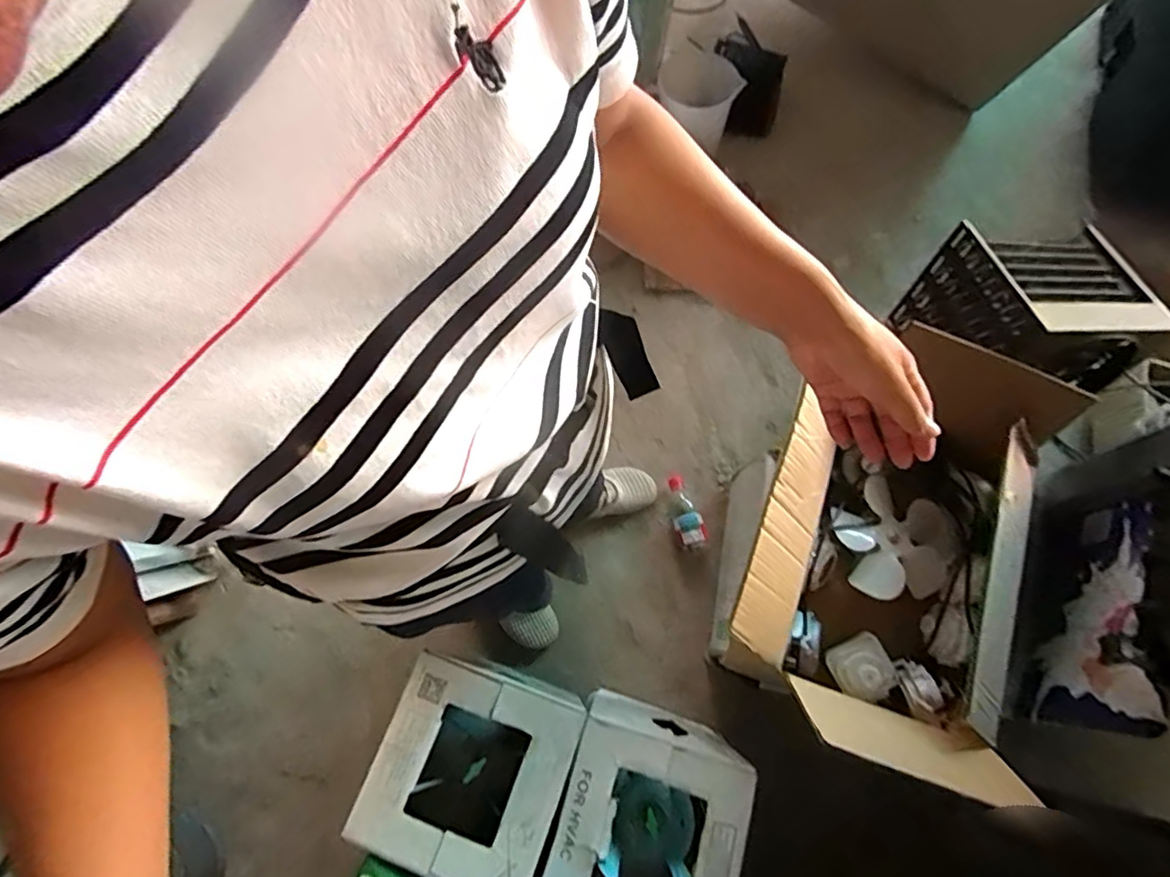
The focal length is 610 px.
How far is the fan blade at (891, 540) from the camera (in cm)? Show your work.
Endpoints: (882, 474), (882, 602)
True size ≈ 19.6 cm
Size in pixels = 602 - 474 = 128 px
Depth = focal length × true size / size in pixels = 610 × 19.6 / 128 = 93.4 cm
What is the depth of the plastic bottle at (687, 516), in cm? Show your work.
Endpoints: (670, 476), (699, 548)
True size ≈ 17.3 cm
Size in pixels = √((699 - 670)² + (548 - 476)²) = 78 px
Depth = focal length × true size / size in pixels = 610 × 17.3 / 78 = 135.3 cm
